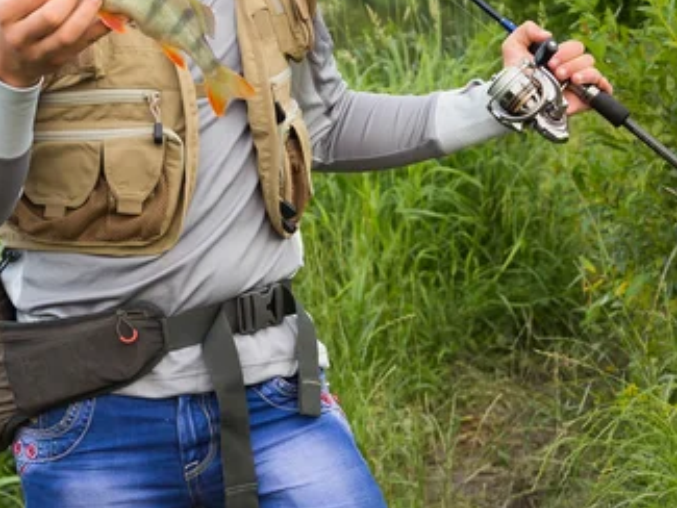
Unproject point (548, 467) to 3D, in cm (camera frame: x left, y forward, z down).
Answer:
(-58, 431, 59)

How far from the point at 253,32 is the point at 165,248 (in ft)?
1.19

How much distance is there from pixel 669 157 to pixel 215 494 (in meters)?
1.11

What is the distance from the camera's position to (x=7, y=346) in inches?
89.7

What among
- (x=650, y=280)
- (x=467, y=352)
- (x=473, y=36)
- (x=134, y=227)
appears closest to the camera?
(x=134, y=227)

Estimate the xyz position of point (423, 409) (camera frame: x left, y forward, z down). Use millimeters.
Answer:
(-260, 4782, 474)

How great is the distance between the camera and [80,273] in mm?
2280

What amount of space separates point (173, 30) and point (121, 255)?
0.37m

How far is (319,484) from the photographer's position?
226 centimetres

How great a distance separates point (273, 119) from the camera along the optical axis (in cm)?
229

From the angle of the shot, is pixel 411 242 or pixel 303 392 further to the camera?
pixel 411 242

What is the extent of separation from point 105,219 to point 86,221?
27 millimetres

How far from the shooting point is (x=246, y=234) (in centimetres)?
231

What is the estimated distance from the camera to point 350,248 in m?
5.16

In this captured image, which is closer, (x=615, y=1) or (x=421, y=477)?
(x=421, y=477)

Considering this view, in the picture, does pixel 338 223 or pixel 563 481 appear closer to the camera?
pixel 563 481

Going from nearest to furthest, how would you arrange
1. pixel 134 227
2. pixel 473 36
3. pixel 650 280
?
1. pixel 134 227
2. pixel 650 280
3. pixel 473 36

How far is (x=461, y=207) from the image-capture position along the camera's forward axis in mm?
5246

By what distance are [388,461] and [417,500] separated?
0.79ft

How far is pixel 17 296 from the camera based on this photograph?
7.66ft

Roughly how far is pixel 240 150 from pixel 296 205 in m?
0.12

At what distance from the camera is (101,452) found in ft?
7.26

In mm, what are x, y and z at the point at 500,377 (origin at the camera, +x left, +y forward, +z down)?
(-518, 5009, 396)
